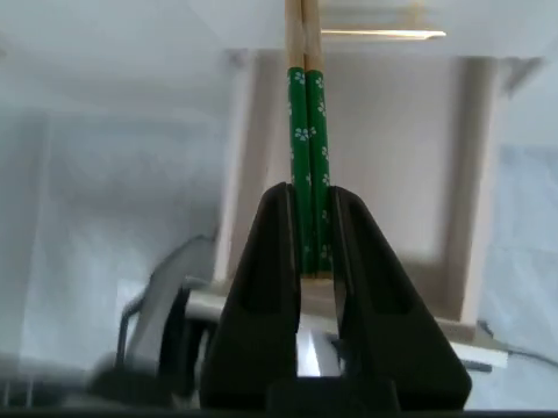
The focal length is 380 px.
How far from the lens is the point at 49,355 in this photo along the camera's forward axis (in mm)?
1295

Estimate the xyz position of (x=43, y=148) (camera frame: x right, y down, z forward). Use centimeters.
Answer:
(-74.4, -19.3, 120.4)

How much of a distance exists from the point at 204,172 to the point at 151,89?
0.49 metres

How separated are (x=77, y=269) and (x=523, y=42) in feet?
4.32

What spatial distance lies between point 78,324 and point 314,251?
1.36m

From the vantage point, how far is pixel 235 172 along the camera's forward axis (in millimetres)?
553

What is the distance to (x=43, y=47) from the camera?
0.51m

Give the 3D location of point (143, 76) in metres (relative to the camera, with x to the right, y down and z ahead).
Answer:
(-0.203, -0.200, 0.572)

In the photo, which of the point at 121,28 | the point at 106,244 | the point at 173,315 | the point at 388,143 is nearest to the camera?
the point at 121,28

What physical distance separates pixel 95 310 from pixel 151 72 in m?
0.96

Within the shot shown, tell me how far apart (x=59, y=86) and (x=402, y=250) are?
690 millimetres

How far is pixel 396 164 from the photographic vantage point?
638mm

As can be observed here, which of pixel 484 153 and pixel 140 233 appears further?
pixel 140 233

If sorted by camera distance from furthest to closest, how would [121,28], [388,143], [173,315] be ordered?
[173,315] → [388,143] → [121,28]

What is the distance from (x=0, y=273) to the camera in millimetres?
1189

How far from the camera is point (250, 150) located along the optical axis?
0.58 m

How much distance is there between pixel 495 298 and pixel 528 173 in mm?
310

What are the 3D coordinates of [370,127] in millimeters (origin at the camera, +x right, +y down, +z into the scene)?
(152, -137, 634)

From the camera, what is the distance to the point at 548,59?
1.197 feet

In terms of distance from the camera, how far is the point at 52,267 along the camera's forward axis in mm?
1276

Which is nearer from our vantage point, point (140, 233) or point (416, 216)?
point (416, 216)

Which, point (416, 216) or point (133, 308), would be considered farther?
point (133, 308)

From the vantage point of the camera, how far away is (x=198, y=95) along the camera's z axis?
0.64 m
